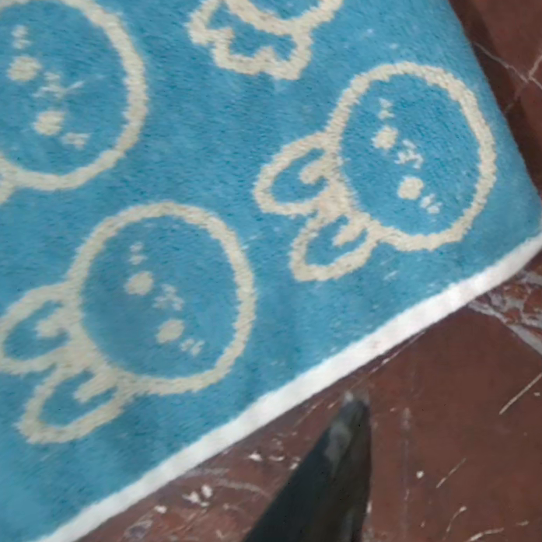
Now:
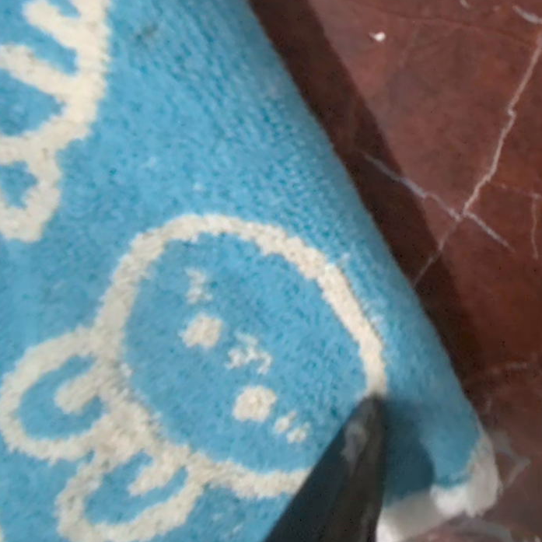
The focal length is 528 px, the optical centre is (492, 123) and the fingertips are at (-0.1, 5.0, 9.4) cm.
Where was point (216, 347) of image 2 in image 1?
[391, 149]
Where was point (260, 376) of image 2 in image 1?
[414, 170]
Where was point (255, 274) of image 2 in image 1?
[421, 99]
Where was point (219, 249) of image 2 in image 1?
[401, 84]
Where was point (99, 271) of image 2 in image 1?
[331, 97]
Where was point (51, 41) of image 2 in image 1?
out of view
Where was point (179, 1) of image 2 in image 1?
out of view
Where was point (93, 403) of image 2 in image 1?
[320, 179]
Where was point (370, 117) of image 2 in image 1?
[480, 21]
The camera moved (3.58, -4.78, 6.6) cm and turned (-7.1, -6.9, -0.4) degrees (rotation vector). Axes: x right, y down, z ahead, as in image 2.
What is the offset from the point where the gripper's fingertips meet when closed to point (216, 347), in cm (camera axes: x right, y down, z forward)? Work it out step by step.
Match in image 1: (391, 149)
Lens distortion: small
With the camera's turn undone = (391, 149) rotated by (7.1, 6.9, 0.4) degrees = (456, 83)
Disparity in y = 83 - 347 = -264 px
Pixels from centre = 83 - 123 = -40 px
Depth = (focal length * move down - pixels from centre * move ahead) / disparity = (528 * (-4.78) - (-40) * 6.6) / (-264) = (-2523.84 - (-264)) / (-264) = -2259.84 / (-264) = 8.6 cm
Right of the camera ≈ -4.5 cm
Down from the camera ≈ 3.4 cm
Offset = (right, down, depth) - fingertips = (-4.5, 3.4, 8.6) - (-0.1, 5.0, 9.4) = (-4.4, -1.6, -0.8) cm
Between the fingers? no
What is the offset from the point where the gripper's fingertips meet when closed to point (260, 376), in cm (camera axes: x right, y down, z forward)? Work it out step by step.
Match in image 1: (414, 170)
Lens distortion: small
With the camera's turn undone = (414, 170) rotated by (7.1, 6.9, 0.4) degrees = (478, 104)
Disparity in y = 104 - 376 = -272 px
Pixels from centre = 104 - 123 = -19 px
Depth = (focal length * move down - pixels from centre * move ahead) / disparity = (528 * (-4.78) - (-19) * 6.6) / (-272) = (-2523.84 - (-125.4)) / (-272) = -2398.44 / (-272) = 8.8 cm
Right of the camera ≈ -3.9 cm
Down from the camera ≈ 4.0 cm
Offset = (right, down, depth) - fingertips = (-3.9, 4.0, 8.8) - (-0.1, 5.0, 9.4) = (-3.8, -1.0, -0.6) cm
Between the fingers? maybe
